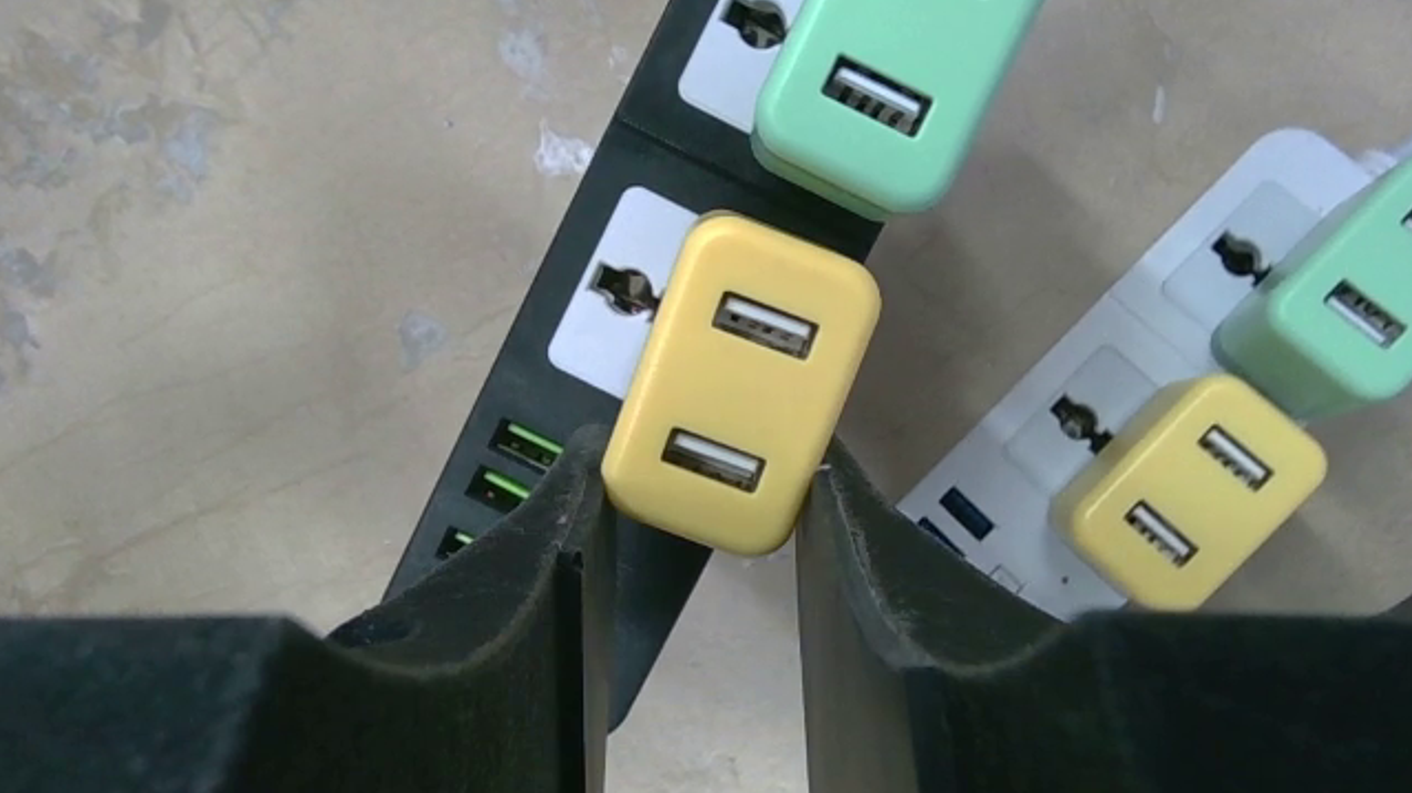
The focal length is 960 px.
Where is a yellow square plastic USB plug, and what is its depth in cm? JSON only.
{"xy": [745, 383], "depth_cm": 11.8}
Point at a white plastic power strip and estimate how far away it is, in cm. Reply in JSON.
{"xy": [1158, 301], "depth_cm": 20.9}
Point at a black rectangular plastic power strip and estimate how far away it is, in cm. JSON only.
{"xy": [672, 157], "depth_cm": 15.8}
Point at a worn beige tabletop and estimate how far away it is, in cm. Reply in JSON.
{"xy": [208, 135], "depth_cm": 31.3}
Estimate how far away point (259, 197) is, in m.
0.305
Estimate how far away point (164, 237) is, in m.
0.312
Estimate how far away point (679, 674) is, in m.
0.256
